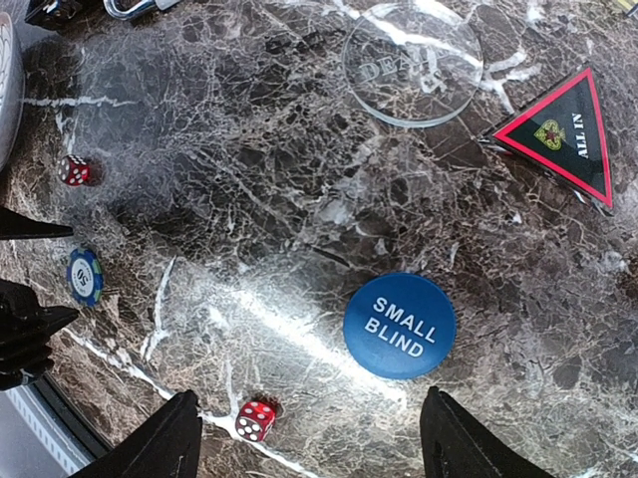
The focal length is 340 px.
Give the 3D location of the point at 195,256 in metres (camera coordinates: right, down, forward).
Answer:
(-0.058, 0.009, 0.168)

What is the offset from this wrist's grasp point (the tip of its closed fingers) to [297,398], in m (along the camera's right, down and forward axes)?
(-0.006, 0.027, 0.064)

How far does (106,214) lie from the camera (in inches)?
7.32

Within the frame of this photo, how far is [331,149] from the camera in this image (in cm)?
14.5

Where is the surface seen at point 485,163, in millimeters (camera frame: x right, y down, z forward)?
(73, -31, 126)

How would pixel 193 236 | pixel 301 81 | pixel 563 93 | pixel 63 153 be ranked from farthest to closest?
pixel 63 153
pixel 193 236
pixel 301 81
pixel 563 93

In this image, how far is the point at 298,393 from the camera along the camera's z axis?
0.16 meters

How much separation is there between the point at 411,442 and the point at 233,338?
0.10 metres

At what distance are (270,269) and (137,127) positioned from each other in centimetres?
11.5

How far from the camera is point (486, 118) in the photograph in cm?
12.5

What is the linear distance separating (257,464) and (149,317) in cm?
10.8

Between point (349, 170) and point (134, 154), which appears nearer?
point (349, 170)

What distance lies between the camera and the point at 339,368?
151 millimetres

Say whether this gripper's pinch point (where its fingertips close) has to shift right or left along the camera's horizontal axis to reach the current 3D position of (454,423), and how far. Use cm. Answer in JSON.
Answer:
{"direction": "right", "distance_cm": 3.5}

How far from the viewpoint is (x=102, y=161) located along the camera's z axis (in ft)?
0.61

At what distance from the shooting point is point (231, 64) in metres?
0.15

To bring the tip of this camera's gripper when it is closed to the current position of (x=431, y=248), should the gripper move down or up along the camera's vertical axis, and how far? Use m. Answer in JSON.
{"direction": "up", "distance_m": 0.048}

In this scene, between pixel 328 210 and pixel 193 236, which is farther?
pixel 193 236

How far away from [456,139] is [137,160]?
6.56 inches

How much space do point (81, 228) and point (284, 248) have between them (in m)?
0.15

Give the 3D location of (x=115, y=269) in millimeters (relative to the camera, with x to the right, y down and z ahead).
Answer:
(-120, 18, 187)

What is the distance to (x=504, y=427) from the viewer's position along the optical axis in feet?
0.42

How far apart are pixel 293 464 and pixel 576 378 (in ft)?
0.51

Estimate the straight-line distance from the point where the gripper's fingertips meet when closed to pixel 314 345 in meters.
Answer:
0.06

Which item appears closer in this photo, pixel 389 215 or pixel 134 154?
pixel 389 215

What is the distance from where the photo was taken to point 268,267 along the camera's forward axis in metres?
0.16

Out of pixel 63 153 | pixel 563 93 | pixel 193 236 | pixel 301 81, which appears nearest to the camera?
pixel 563 93
